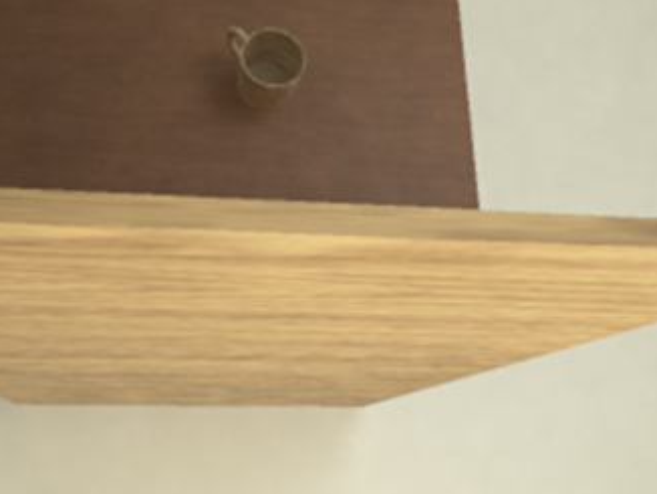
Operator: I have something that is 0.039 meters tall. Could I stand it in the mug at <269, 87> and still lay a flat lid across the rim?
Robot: yep
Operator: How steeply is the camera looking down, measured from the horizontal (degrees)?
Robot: 69
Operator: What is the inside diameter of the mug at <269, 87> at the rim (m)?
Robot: 0.086
